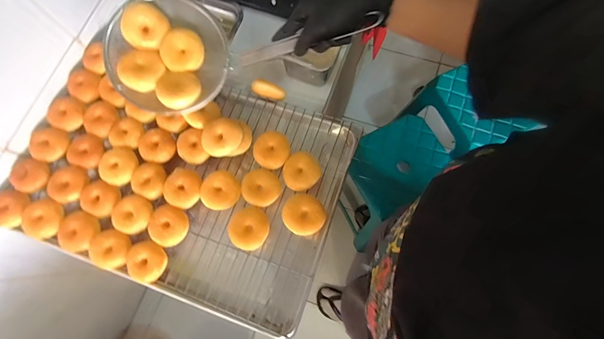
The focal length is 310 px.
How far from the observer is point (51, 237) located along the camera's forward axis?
570mm

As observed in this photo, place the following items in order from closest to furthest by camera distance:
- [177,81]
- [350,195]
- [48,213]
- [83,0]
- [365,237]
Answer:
[177,81] → [48,213] → [83,0] → [365,237] → [350,195]

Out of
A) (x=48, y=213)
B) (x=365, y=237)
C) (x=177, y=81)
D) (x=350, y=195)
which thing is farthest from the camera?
(x=350, y=195)

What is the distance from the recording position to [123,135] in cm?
60.0

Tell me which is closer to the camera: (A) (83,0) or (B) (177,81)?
(B) (177,81)

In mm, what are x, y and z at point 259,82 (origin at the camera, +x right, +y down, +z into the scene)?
(-83, -169, 605)

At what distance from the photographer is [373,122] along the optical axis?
146.7 cm

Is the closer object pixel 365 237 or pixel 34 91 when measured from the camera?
pixel 34 91

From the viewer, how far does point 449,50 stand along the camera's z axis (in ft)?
1.31

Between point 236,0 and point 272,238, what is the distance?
53.3 cm

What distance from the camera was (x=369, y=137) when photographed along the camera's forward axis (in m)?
0.90

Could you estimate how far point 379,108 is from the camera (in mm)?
1446

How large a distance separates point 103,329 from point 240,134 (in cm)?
98.6

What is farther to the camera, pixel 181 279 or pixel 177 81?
pixel 181 279

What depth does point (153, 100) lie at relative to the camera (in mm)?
518

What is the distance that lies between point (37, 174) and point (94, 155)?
0.10m

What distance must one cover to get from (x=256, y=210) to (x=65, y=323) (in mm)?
824

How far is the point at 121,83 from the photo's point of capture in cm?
50.6

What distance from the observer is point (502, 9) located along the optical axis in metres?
0.35

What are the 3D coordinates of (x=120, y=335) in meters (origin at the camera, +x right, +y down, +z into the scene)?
(-0.670, 0.613, 1.148)

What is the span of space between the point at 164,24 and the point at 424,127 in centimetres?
70.4

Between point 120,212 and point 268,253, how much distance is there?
277 millimetres

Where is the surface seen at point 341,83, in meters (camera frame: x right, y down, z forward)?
(0.175, -0.383, 1.381)
